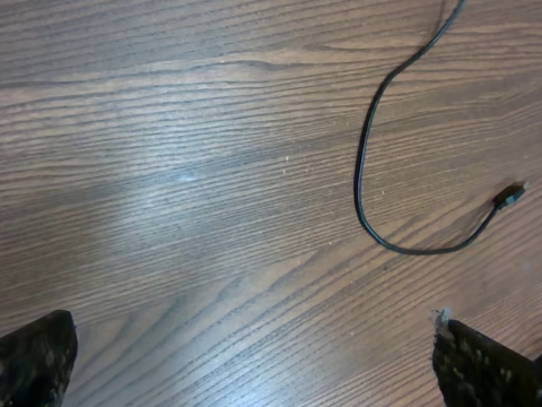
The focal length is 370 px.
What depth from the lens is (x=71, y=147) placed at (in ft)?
0.770

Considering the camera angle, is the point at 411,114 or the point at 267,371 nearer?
the point at 267,371

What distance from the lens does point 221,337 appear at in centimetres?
27.8

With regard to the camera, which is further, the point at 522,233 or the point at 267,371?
the point at 522,233

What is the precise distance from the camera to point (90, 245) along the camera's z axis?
0.241m

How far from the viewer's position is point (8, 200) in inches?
8.74

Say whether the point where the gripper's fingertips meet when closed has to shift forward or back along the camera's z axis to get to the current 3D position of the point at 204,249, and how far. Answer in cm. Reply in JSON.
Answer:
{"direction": "forward", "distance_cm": 17.6}

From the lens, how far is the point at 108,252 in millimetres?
246

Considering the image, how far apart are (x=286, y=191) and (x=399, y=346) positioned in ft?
0.608

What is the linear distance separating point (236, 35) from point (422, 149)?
7.82 inches

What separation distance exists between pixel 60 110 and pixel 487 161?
1.275 ft

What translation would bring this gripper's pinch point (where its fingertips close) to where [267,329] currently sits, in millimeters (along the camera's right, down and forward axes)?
(0, 67, 197)

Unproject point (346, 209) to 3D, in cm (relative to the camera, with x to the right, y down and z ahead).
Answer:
(6.4, 0.5, 31.7)

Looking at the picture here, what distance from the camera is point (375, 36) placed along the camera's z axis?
1.063 feet

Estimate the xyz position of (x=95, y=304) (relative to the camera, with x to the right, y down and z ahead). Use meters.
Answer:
(-0.118, 0.068, 0.243)

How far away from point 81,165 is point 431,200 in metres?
0.302

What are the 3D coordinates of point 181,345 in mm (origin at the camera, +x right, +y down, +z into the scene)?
(-66, 104, 266)

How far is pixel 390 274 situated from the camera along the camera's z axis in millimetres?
338

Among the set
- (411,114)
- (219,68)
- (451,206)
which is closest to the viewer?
(219,68)

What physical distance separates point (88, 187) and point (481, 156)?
36.5cm

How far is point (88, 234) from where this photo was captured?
24.0cm

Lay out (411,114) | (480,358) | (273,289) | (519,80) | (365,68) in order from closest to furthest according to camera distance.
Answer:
(480,358) → (273,289) → (365,68) → (411,114) → (519,80)

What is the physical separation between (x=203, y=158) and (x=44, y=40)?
0.411ft

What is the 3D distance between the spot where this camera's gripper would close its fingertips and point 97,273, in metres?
0.187

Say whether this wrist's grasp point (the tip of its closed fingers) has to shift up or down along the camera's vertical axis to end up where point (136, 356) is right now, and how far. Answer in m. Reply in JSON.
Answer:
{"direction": "down", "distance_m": 0.074}

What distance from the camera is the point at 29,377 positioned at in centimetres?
7.6

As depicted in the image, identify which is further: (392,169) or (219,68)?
(392,169)
